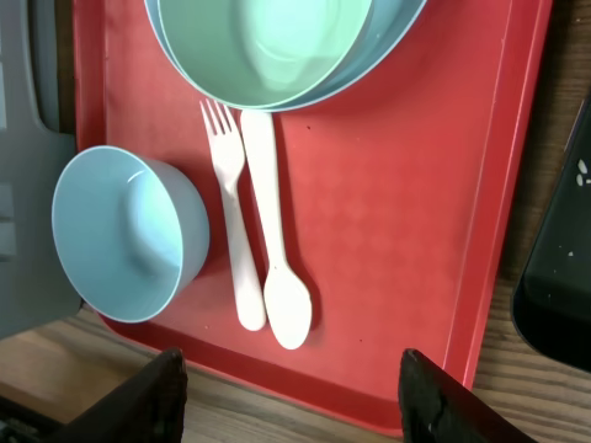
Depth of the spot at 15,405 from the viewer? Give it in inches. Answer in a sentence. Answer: From the viewpoint of this photo, the spot at 15,405 is 17.3 in away.
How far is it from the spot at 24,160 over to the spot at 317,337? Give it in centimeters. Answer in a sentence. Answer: The straight-line distance between the spot at 24,160 and the spot at 317,337 is 25.1 cm.
